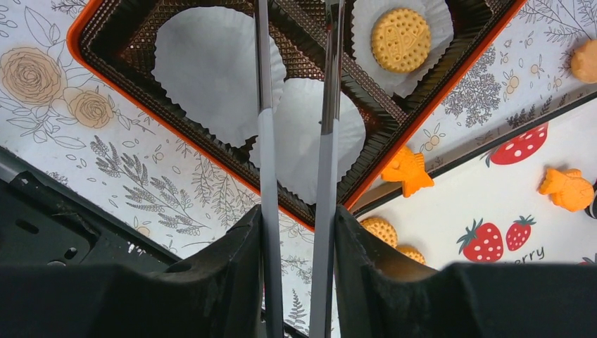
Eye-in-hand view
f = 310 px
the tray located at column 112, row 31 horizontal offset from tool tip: left 4.4 inches
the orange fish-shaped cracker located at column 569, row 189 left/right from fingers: right 10.9 inches
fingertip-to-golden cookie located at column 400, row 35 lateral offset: right 3.1 inches
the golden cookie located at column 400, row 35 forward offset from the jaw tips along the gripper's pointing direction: 6.1 inches
